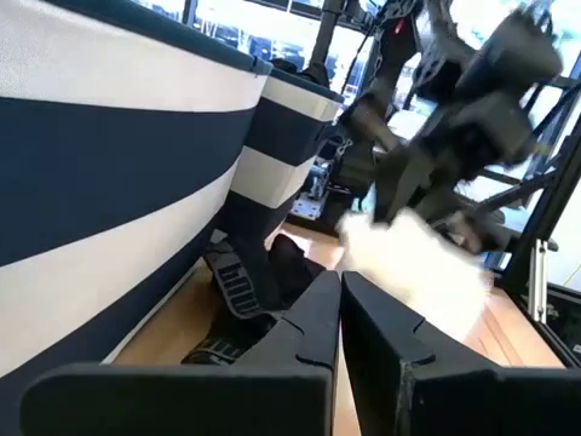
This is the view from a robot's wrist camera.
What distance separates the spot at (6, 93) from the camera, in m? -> 0.120
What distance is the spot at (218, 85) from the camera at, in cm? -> 23.7
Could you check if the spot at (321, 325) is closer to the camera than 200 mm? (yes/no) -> yes
